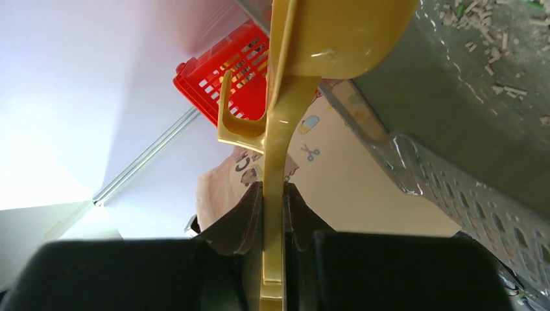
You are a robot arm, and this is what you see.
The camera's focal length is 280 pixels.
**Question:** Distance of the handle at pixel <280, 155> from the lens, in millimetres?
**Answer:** approx. 107 mm

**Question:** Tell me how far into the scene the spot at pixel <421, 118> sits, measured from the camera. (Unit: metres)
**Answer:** approx. 0.203 m

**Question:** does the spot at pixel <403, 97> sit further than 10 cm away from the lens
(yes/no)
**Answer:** yes

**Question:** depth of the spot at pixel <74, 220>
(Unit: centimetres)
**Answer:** approx. 124.4 cm

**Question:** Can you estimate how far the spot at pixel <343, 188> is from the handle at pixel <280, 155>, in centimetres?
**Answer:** approx. 15.4 cm

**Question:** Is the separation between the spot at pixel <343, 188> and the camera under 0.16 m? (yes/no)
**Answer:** no

